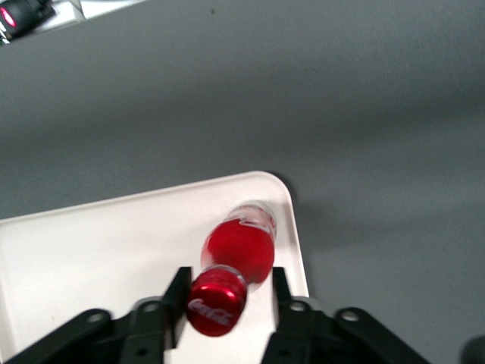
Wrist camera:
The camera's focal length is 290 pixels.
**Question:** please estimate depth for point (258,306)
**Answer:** 31.3 cm

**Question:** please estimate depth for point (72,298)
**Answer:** 34.0 cm

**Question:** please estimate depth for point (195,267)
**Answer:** 31.9 cm

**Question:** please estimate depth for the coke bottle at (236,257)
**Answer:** 15.6 cm

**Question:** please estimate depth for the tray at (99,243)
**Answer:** 33.1 cm

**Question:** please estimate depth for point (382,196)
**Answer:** 29.2 cm

